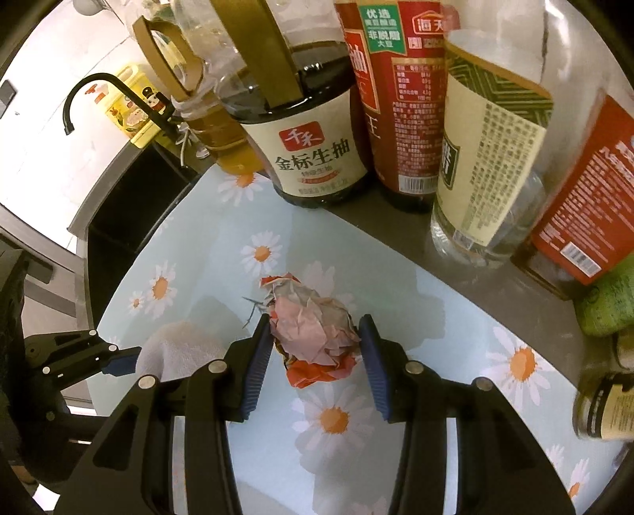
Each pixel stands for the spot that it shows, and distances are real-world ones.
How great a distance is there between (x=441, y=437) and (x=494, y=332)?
116 millimetres

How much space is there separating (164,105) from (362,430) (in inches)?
27.07

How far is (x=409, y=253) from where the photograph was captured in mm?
164

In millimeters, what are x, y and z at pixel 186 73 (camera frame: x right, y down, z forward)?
(-110, -163, 140)

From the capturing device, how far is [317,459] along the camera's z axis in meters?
0.12

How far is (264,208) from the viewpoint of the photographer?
0.23m

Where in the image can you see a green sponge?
[606, 301]

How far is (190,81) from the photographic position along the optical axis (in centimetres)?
14.8

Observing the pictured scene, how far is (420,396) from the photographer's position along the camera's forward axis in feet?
0.20

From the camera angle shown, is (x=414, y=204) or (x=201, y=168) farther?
(x=201, y=168)

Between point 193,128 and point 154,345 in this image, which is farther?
point 193,128

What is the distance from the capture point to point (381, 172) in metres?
0.16

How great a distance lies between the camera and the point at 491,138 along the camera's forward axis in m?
0.06

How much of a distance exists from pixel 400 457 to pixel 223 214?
26.4cm

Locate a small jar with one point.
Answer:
(606,404)

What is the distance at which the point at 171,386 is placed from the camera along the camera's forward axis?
0.227 ft

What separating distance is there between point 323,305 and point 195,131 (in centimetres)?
22.6

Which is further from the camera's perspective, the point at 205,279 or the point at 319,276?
the point at 205,279

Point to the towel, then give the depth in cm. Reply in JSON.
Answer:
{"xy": [178, 348], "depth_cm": 13.5}

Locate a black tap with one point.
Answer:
[126, 90]

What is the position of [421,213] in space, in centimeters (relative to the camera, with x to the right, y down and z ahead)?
(8.3, -3.8, 17.2)
